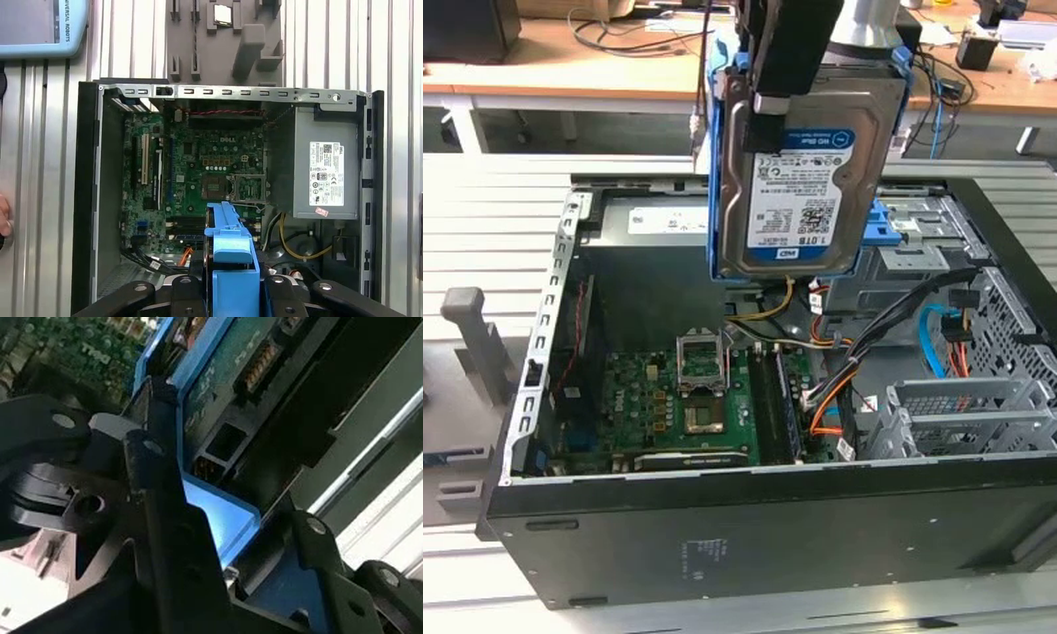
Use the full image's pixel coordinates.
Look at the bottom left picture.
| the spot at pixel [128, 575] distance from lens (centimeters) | 8.5 |
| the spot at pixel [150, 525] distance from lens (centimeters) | 8.7 |
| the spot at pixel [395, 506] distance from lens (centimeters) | 57.3 |
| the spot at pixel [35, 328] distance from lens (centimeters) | 43.1 |
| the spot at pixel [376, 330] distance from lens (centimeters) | 11.6 |
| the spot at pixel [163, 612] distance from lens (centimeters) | 7.2 |
